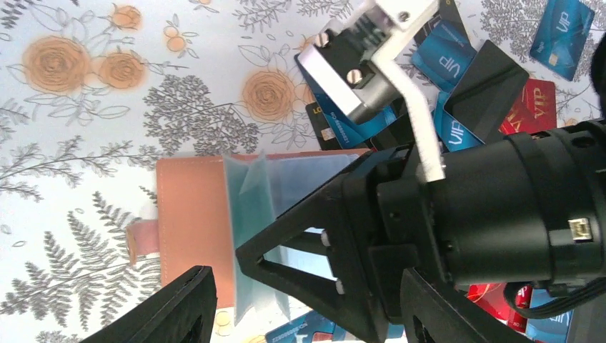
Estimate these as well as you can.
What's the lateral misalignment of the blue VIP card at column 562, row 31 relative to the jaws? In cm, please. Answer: right 24.9 cm
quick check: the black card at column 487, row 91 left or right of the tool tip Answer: right
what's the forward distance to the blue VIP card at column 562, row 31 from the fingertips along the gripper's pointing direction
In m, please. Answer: roughly 0.262 m
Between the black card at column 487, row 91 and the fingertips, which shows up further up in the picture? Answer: the black card at column 487, row 91
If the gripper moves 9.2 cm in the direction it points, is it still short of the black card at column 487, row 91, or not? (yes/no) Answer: yes
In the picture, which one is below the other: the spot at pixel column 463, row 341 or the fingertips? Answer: the spot at pixel column 463, row 341
